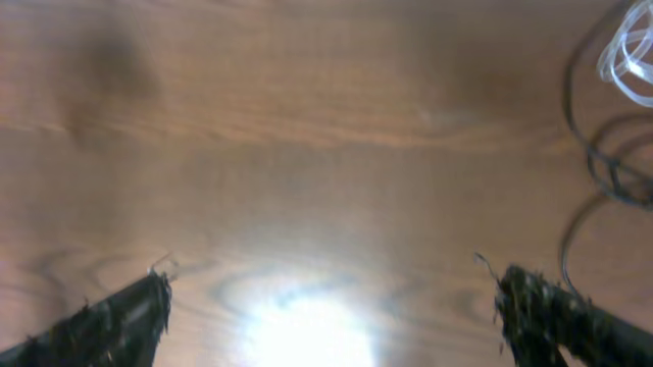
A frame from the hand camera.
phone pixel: Phone not found
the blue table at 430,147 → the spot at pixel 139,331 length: No blue table visible
camera depth of the table at 305,121: 48.0 centimetres
distance camera to the spot at pixel 80,255: 50.9 centimetres
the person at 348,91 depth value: Not visible
